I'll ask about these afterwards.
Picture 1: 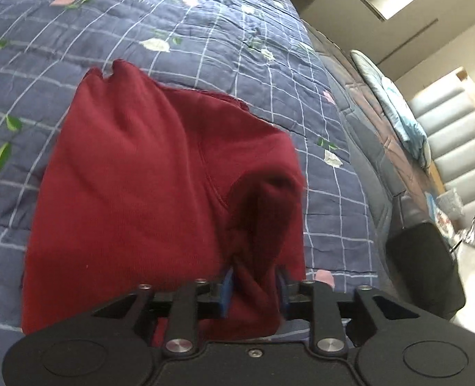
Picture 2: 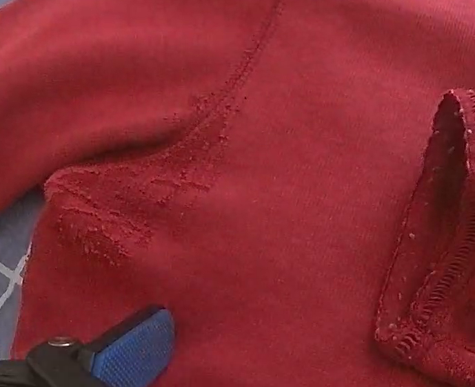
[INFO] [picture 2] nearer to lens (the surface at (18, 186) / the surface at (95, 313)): surface at (95, 313)
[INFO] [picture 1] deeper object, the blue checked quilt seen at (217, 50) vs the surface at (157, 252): blue checked quilt seen at (217, 50)
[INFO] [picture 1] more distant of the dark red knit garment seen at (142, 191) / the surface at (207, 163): surface at (207, 163)
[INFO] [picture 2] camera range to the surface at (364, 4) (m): 0.18
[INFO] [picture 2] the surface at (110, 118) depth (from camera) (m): 0.18
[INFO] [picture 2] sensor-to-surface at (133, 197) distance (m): 0.17
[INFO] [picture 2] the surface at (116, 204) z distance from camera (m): 0.17
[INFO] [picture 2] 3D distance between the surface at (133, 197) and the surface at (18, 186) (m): 0.05
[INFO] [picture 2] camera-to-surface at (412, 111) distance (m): 0.16
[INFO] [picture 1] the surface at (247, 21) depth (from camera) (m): 0.55
